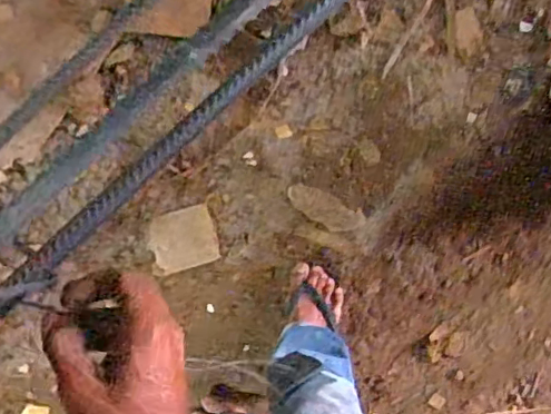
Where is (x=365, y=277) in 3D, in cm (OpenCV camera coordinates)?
(18.1, 14.1, 124.7)

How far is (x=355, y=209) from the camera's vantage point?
1257 millimetres

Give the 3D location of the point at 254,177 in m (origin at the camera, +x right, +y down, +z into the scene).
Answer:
(-0.038, -0.056, 1.289)

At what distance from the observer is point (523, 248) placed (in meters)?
1.21

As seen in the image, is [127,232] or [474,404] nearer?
[474,404]

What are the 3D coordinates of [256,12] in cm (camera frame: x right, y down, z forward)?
(-3.0, -37.0, 129.1)

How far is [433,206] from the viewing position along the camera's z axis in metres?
1.24

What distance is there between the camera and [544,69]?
48.17 inches

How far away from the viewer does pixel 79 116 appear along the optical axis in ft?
4.33

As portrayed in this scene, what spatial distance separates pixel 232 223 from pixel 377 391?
44.7cm

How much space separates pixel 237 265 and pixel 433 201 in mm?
412

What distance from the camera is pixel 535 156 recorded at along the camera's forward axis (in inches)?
48.04

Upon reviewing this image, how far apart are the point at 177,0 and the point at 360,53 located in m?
0.36

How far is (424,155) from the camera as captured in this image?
124.1cm

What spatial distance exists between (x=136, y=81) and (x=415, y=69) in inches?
21.39

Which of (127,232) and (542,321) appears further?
(127,232)

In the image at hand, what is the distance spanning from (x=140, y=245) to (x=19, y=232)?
0.23 m

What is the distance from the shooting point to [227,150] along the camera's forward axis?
129.5 centimetres

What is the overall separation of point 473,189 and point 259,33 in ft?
1.69

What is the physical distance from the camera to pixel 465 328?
1211mm
